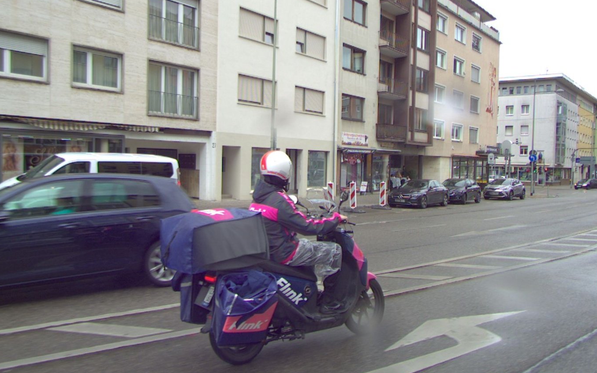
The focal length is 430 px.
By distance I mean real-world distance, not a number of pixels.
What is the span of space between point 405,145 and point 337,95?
30.5ft

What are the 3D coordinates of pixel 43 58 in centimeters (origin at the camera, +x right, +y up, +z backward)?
(-844, 408, -1348)

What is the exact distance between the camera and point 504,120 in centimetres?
7025

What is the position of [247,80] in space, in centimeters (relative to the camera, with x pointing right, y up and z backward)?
(-247, 485, -2042)

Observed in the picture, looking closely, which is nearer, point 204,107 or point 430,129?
point 204,107

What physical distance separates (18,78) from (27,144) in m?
7.49

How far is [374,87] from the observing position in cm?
2944

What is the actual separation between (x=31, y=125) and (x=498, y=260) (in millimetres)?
13773

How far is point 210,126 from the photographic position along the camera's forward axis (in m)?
18.9

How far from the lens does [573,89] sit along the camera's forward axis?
81.0 metres

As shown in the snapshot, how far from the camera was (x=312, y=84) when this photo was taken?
79.3 feet

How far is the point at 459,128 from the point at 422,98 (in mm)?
8617

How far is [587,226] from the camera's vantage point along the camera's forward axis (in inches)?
547

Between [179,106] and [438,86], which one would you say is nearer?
[179,106]

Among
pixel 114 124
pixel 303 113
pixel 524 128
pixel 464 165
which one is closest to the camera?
pixel 114 124

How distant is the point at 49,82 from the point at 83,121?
1.70 meters

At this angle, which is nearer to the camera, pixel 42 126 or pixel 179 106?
pixel 42 126

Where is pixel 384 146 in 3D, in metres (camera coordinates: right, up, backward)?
(5.75, 2.63, -30.17)

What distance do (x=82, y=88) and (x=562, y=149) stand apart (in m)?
79.2

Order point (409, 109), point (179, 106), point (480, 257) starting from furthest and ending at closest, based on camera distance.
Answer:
1. point (409, 109)
2. point (179, 106)
3. point (480, 257)

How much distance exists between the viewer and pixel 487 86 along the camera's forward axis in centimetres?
4634

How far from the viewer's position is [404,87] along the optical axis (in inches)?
1239

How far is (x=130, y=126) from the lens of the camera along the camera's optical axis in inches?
637
